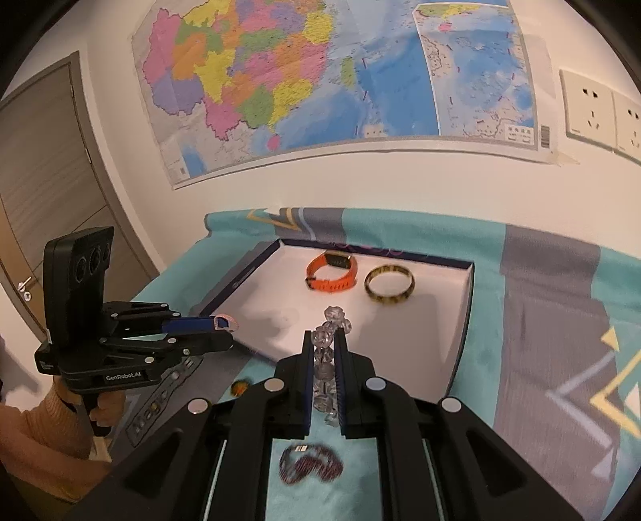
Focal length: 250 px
closer to camera (the wall @ x=374, y=180 vs the spot at pixel x=508, y=284)	The spot at pixel x=508, y=284
closer to camera (the spot at pixel x=326, y=372 vs the shallow white tray @ x=457, y=321)	The spot at pixel x=326, y=372
closer to camera (the spot at pixel x=289, y=204 vs the spot at pixel x=365, y=239)	The spot at pixel x=365, y=239
closer to camera (the spot at pixel x=477, y=304 vs the spot at pixel x=326, y=209)	The spot at pixel x=477, y=304
